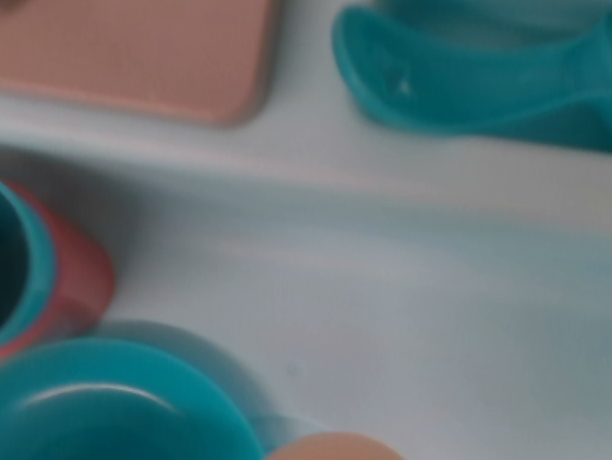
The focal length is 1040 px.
How much distance separates the camera from the spot at pixel 119,170 in centimeters?
=> approximately 24.3 cm
Give me the range from the camera to the spot at pixel 59,105. Give it in centimeters.
=> approximately 22.4 cm
what is distance of the spot at pixel 69,83 to the camera
Give it in centimeters.
=> approximately 21.5 cm
Depth reading at the spot at pixel 475,345 in centimeters?
=> approximately 27.7 cm
distance camera the spot at pixel 299,397
Give it in centimeters.
=> approximately 28.2 cm
how far away is the spot at pixel 242,309 from the camera in this shot
Give it in centimeters.
=> approximately 28.5 cm
Estimate how far from the lens the spot at pixel 191,263 is. Give it in centimeters.
=> approximately 28.7 cm
